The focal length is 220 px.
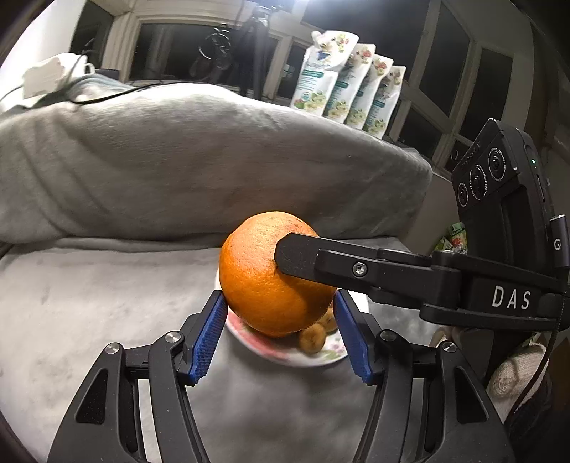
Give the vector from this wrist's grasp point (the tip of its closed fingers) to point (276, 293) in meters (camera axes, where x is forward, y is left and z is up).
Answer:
(-0.029, 0.002, 0.008)

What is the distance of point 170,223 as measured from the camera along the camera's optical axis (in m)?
0.244

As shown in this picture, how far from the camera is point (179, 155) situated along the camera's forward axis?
195 millimetres

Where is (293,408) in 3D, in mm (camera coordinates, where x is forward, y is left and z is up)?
(153, -11, -155)

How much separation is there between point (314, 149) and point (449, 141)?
1.928 m

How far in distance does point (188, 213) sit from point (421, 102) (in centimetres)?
163.3

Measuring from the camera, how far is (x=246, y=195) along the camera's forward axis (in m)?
0.255

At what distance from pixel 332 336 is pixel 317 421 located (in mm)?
96

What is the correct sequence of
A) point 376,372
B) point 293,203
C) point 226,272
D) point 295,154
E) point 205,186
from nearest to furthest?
point 376,372, point 226,272, point 205,186, point 295,154, point 293,203

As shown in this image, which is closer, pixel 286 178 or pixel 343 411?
pixel 343 411

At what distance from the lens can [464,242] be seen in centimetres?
56.9

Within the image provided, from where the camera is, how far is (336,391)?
174 mm

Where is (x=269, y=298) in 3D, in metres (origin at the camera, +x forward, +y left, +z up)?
(0.101, 0.006, -0.029)

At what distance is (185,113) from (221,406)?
0.274 metres

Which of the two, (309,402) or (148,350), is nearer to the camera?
(148,350)

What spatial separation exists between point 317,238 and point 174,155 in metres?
0.180

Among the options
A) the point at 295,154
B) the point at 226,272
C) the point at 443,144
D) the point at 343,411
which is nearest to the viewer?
the point at 226,272

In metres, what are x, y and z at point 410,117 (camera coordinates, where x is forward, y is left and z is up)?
(1.165, -0.899, 0.828)

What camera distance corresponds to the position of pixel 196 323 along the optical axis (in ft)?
0.278

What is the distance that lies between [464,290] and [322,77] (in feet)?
1.525

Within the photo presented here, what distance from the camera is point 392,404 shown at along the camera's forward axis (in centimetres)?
4.2

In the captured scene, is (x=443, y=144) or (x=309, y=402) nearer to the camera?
(x=309, y=402)

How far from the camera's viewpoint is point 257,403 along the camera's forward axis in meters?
0.151

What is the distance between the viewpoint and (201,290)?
9.18 inches

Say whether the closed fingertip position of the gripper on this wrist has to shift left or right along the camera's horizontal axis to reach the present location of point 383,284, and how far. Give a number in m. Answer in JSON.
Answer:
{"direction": "right", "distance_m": 0.034}

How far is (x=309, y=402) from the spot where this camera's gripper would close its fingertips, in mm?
126

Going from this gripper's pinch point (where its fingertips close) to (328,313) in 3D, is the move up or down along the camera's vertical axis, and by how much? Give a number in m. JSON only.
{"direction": "down", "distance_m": 0.048}
